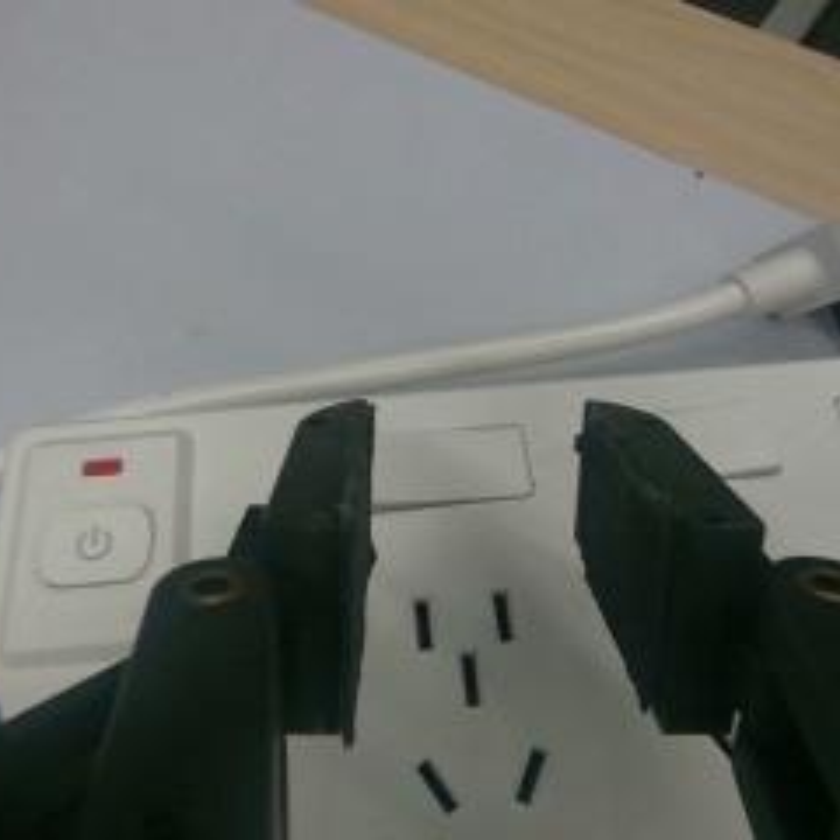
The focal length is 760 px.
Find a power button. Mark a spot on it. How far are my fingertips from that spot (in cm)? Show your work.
Where the fingertips would meet: pixel (468, 463), depth ≈ 11.2 cm
Power button: pixel (96, 537), depth ≈ 12.3 cm
Forward = object depth - fingertip depth = 12.3 - 11.2 = 1.1 cm
Right of the fingertips ≈ -6.0 cm
Down from the fingertips ≈ 1.3 cm
Total distance = √(forward² + right² + down²) = √(1.1² + (-6.0)² + 1.3²) = 6.2 cm
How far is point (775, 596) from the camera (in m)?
0.07
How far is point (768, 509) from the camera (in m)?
0.13
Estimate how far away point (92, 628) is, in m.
0.12
